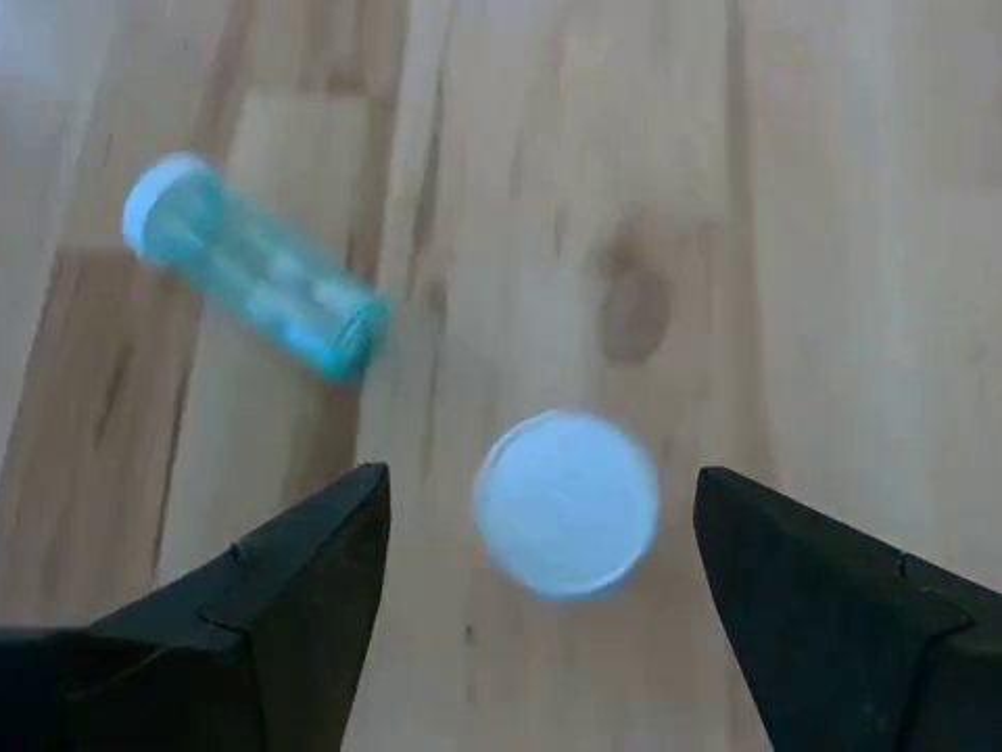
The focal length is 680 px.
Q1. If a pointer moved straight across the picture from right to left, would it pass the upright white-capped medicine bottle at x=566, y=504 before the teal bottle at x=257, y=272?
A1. yes

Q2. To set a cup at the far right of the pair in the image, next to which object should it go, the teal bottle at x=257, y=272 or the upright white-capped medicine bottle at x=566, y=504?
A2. the upright white-capped medicine bottle

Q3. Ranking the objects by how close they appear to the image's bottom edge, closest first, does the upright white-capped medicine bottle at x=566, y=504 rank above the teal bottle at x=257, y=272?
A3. yes

